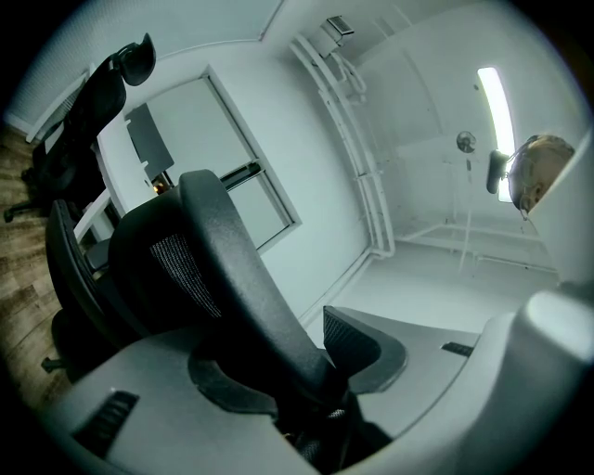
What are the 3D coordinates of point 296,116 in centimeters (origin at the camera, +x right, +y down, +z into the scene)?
(0.8, -142.6, 132.2)

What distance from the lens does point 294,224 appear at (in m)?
1.594

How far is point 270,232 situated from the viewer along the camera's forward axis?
1.556 m

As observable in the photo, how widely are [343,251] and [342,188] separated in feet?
2.886

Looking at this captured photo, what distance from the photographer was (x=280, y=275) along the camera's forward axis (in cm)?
147.0

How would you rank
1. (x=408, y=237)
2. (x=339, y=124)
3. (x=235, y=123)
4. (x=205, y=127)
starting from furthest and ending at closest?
(x=408, y=237), (x=339, y=124), (x=235, y=123), (x=205, y=127)

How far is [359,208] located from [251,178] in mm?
1587

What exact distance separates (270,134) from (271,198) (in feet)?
2.219

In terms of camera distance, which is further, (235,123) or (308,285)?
(308,285)

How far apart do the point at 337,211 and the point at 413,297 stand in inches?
61.24

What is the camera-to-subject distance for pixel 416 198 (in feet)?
5.834

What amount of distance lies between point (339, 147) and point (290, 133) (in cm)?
75.9

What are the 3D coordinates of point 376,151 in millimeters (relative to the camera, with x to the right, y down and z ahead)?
(1190, -1297, 1714)

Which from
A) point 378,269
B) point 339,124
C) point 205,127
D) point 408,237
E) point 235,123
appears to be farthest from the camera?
point 378,269

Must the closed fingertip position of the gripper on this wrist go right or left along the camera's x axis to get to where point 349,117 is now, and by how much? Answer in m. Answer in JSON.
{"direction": "right", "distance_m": 0.580}

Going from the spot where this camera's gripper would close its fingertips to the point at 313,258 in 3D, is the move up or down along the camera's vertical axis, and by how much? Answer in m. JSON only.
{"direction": "down", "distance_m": 0.179}

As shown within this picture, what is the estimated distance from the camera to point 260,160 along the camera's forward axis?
4.346 ft

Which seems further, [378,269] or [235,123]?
[378,269]

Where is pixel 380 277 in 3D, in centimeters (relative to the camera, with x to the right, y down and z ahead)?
(130.3, 60.2, 194.5)

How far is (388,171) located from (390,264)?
1.509m

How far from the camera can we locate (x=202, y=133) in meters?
1.012

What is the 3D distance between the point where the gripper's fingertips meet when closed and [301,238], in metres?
1.434

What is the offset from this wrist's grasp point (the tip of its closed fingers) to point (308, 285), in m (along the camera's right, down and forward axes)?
(0.149, 0.519, 1.570)

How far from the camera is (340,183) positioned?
1753 millimetres

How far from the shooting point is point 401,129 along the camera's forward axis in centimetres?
133.5

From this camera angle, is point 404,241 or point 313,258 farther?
point 404,241

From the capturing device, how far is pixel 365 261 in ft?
7.171
